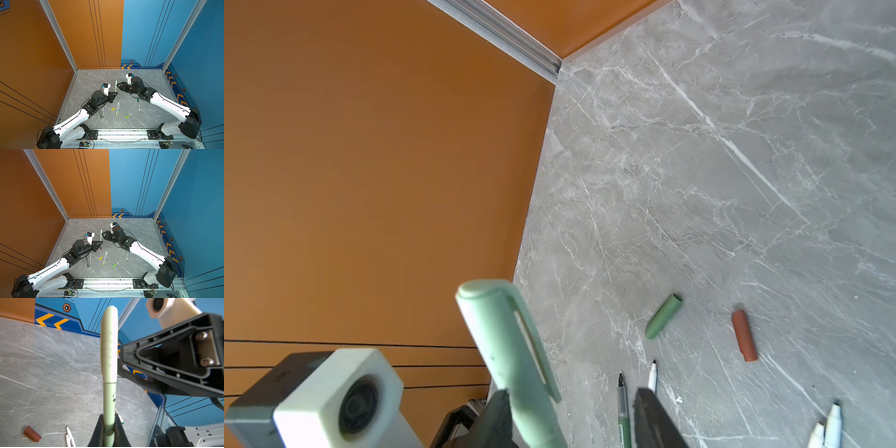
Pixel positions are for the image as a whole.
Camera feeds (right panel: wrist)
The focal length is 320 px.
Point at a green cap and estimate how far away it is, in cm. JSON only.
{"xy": [664, 316], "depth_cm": 36.0}
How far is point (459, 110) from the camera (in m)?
0.64
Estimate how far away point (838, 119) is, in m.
0.28
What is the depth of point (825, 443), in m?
0.24
